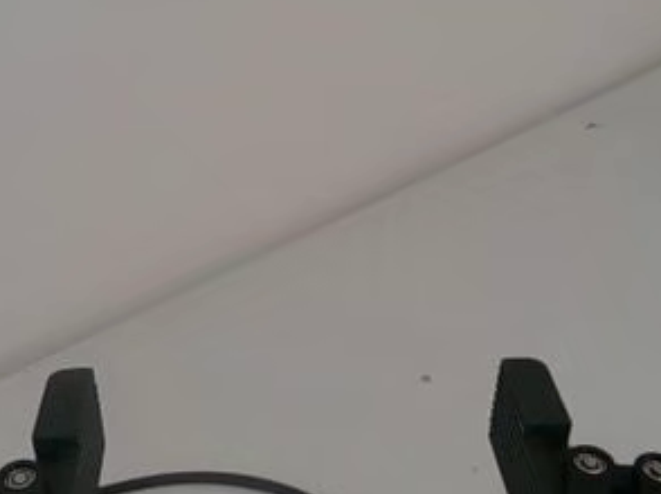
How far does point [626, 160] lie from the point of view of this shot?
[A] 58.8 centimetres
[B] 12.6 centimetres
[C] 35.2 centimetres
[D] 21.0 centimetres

[A] 58.8 centimetres

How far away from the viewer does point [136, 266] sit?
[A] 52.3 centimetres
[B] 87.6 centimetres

[A] 52.3 centimetres

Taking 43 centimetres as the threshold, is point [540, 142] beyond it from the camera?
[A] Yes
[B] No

[A] Yes

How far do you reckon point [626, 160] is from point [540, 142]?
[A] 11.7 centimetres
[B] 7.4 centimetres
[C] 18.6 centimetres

[B] 7.4 centimetres

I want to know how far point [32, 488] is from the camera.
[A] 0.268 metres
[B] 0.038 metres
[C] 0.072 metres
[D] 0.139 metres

[D] 0.139 metres

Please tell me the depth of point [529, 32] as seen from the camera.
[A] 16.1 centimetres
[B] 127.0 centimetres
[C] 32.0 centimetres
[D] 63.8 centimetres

[D] 63.8 centimetres

